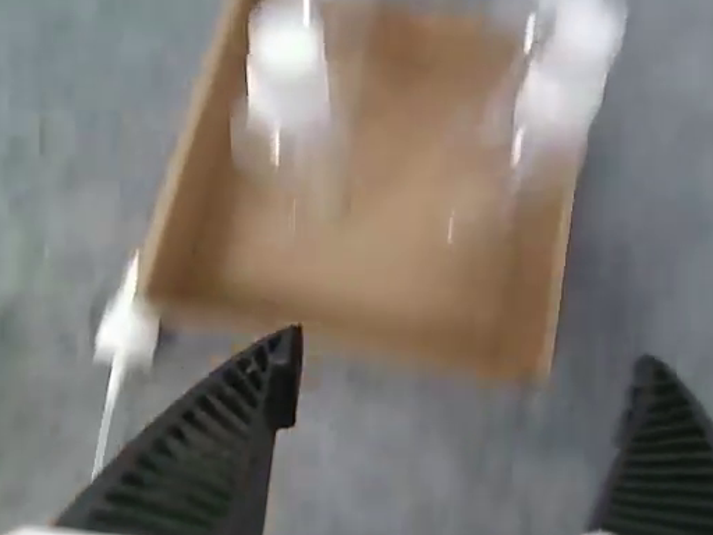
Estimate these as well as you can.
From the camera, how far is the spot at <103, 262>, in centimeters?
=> 31 cm
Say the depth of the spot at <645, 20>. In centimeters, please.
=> 37 cm
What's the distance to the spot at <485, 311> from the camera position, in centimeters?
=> 31 cm
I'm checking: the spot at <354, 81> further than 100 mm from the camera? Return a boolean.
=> true
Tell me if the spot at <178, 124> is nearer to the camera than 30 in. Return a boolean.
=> true
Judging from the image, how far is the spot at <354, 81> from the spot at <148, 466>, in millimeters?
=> 291 mm
